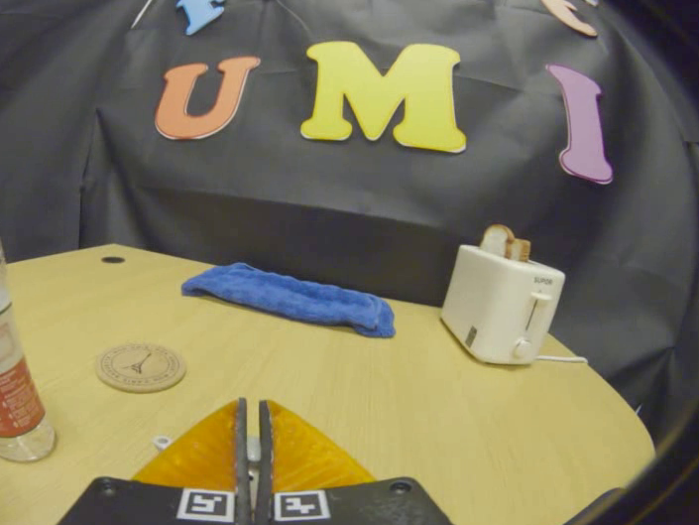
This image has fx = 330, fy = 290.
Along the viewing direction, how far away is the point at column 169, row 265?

63.3 cm

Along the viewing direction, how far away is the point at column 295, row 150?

67.4 cm

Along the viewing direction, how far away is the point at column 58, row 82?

64.0 cm

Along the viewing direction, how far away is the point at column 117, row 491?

4.7 cm

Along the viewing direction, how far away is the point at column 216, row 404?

21.7 cm

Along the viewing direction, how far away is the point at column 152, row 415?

17.7 cm

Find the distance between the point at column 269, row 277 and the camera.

56.6 cm

